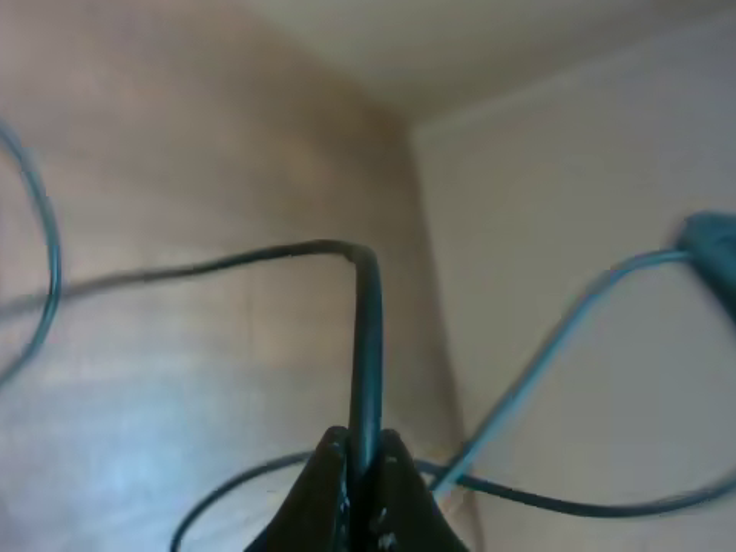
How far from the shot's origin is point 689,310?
0.684 m

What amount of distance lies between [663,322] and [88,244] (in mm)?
714

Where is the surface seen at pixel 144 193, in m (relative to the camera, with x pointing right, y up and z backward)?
(-0.174, 0.064, -0.386)

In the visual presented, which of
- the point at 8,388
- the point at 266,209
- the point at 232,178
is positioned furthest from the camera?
the point at 266,209

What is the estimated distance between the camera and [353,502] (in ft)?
0.249

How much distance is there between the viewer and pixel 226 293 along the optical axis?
0.439 meters

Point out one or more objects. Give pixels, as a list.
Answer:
- cable (565, 328)

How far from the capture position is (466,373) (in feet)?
2.795

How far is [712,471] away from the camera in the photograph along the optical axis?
0.661 metres

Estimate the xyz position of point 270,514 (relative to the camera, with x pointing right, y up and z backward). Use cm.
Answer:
(-8.4, -20.6, -42.5)

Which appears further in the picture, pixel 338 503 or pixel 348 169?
pixel 348 169

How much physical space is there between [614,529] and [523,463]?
150 mm

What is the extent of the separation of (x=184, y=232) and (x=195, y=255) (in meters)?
0.021

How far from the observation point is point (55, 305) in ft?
1.016

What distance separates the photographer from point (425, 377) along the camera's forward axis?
2.455 ft

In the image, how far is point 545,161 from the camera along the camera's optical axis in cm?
79.8

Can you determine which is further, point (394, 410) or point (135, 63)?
point (394, 410)

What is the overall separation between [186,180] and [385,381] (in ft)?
1.174
